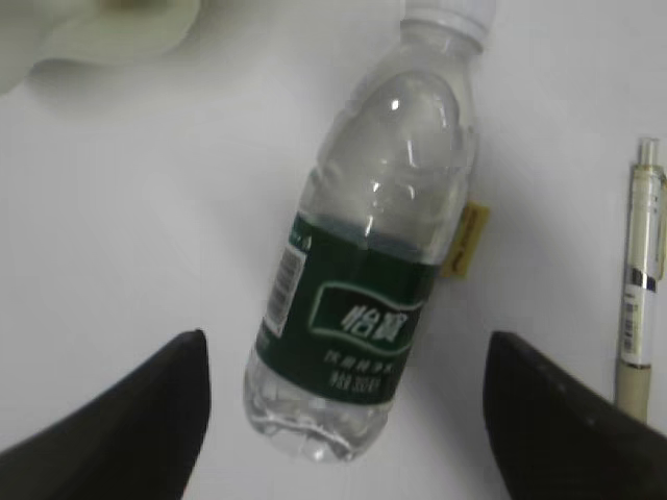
What's the z-distance of point (30, 234) from the camera?
1. 15.1cm 2. 24.1cm 3. 9.5cm 4. 5.9cm
2. 24.1cm
What's the camera's distance to point (334, 155)?
1. 18.5cm 2. 12.0cm
1. 18.5cm
I need to know if point (279, 61) is closer than 40cm to the camera.
1. Yes 2. No
1. Yes
how far between point (30, 234) and point (279, 61)
1. 30.0cm 2. 14.1cm 3. 6.6cm
2. 14.1cm
